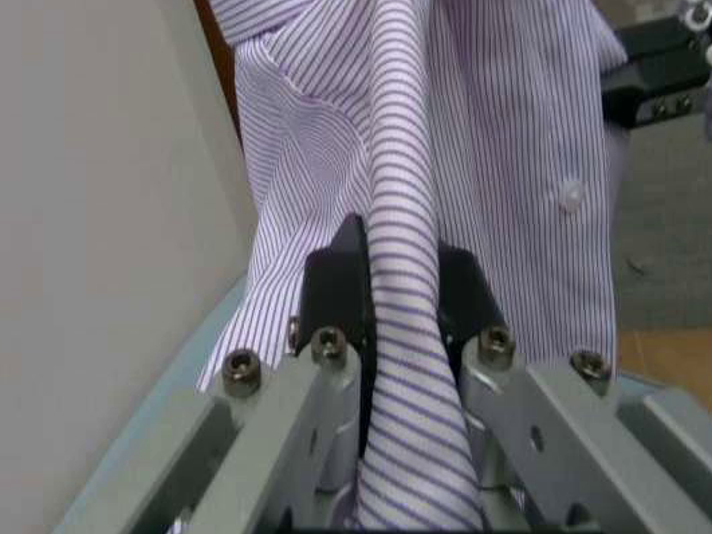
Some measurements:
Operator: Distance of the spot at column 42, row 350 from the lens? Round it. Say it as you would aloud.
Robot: forty-nine centimetres
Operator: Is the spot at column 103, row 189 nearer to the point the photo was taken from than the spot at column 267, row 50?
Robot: no
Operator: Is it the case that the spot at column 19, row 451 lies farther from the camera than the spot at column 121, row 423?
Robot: no
